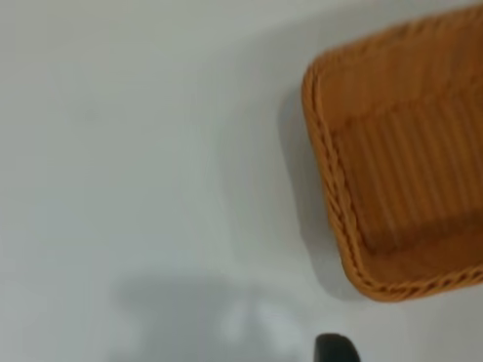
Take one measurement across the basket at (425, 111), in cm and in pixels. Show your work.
Actual span ≈ 20.7 cm
Opposite edges: (416, 22), (478, 282)
Span in the image = sqrt((478 - 416)^2 + (282 - 22)^2) = 267 px
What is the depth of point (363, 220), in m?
0.535
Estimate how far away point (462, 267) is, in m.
0.463
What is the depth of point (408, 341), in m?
0.541
